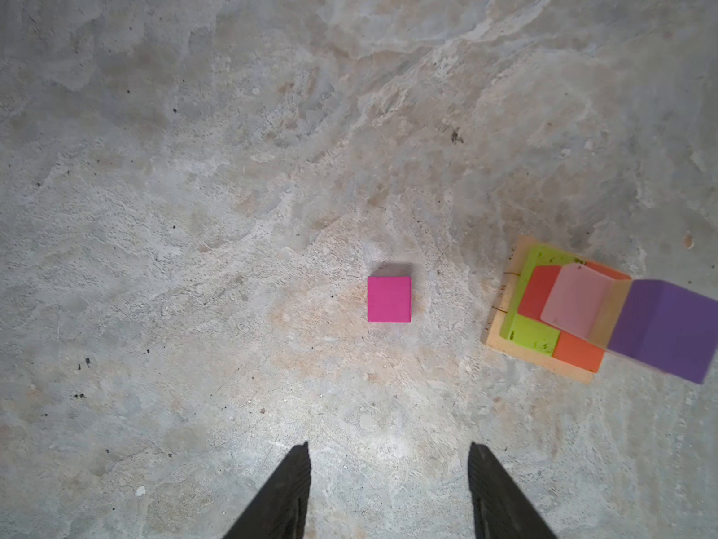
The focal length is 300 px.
> Between the claim that the purple block at (667, 329) is further left than the magenta cube at (388, 299) and the claim that the magenta cube at (388, 299) is further left than the purple block at (667, 329), which is correct, the second claim or the first claim?
1: the first claim
2: the second claim
2
> In a depth map where nearer surfaces are rendered brighter, which of the purple block at (667, 329) or the magenta cube at (388, 299) would appear brighter?
1: the magenta cube
2: the purple block
2
> To widen the gap between the purple block at (667, 329) and the magenta cube at (388, 299) by moving only the magenta cube at (388, 299), should it be shoved left or right in the image?
1: left
2: right
1
> Assuming the purple block at (667, 329) and the magenta cube at (388, 299) were identical in real size, which would cover more pixels, the magenta cube at (388, 299) or the purple block at (667, 329)?
1: the purple block
2: the magenta cube
1
